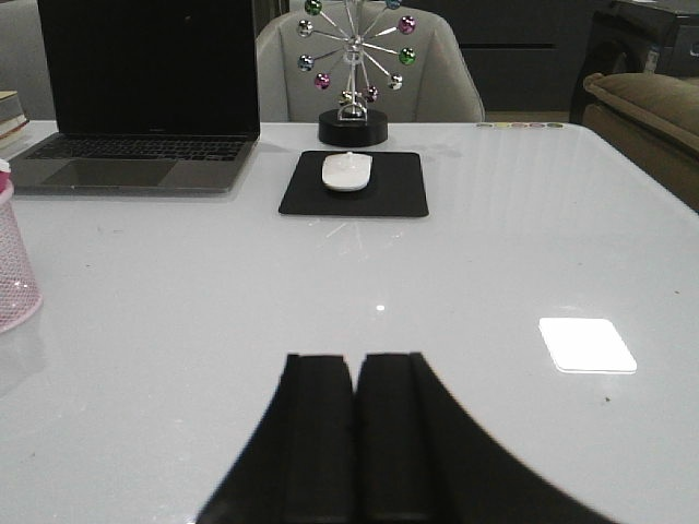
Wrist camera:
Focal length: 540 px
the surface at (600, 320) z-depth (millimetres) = 413
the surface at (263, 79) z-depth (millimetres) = 977
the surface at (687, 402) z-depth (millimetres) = 339
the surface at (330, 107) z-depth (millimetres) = 1036
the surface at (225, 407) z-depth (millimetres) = 335
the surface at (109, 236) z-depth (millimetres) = 534
